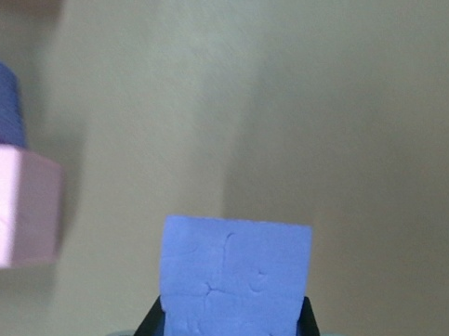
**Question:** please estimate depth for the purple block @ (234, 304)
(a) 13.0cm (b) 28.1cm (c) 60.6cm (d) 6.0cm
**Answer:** a

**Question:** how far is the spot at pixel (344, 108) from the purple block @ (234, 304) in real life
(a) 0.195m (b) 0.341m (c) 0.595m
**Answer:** a

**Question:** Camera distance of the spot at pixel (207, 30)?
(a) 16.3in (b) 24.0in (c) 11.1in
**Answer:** c

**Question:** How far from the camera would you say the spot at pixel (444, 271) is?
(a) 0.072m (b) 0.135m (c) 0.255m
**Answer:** c

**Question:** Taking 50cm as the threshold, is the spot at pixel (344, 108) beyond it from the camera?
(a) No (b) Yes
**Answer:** a

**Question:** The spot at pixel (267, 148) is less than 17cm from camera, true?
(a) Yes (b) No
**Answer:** b

